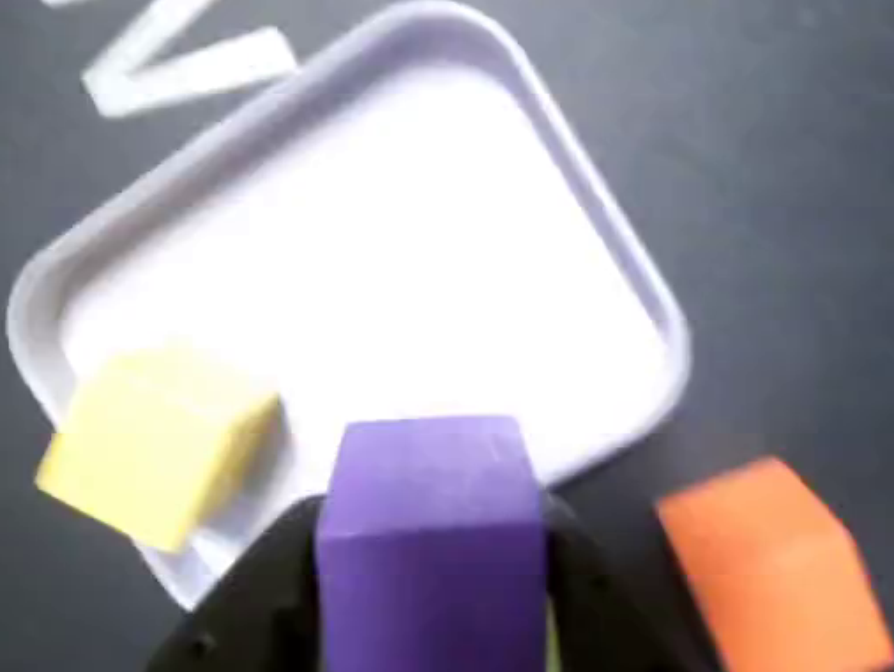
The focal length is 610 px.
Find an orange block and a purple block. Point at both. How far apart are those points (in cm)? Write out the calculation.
Orange block: at (771, 563), depth ~ 9.6 cm
Purple block: at (430, 529), depth ~ 8.6 cm
Difference across the image ~ 5.4 cm
Depth difference = 9.6 - 8.6 = 1.0 cm
Distance = sqrt(difference across the image**2 + depth difference**2) = sqrt(5.4**2 + 1.0**2) = 5.5 cm
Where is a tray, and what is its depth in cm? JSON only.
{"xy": [394, 237], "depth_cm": 12.0}
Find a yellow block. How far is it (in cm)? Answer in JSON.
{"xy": [154, 444], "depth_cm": 9.8}
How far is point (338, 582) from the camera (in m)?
0.09
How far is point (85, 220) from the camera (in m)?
0.12
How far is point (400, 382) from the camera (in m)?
0.12
